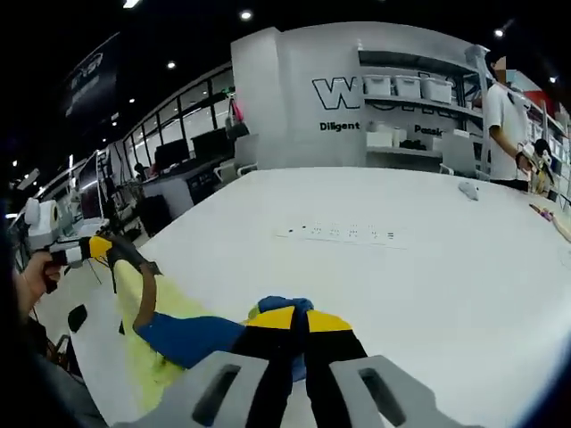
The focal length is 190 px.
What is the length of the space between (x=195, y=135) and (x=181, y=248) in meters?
3.90

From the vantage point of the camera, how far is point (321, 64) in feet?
6.00

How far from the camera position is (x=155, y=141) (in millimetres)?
3594

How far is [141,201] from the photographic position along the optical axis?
2.04 m

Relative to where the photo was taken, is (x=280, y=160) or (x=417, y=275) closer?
(x=417, y=275)

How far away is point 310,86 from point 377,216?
2.41 meters

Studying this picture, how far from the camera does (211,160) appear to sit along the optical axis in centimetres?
212.4

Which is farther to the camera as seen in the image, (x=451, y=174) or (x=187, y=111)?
(x=187, y=111)

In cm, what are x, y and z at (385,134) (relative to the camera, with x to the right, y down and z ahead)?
(91.6, -91.0, 161.0)

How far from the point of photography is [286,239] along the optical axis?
0.41m

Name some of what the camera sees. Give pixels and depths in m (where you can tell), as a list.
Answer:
- table (401, 285): 0.257 m
- garment (174, 325)
- white power strip (339, 234): 0.405 m
- person (507, 120)

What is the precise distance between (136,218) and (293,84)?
12.281 feet

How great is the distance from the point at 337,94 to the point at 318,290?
2.54 meters

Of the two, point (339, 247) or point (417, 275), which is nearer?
point (417, 275)

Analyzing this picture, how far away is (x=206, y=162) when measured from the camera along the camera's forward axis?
6.705 ft

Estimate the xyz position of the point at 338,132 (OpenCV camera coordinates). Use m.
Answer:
(0.568, -1.216, 2.265)

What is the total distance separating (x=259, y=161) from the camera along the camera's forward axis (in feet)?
6.65

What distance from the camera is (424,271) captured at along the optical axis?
0.882ft
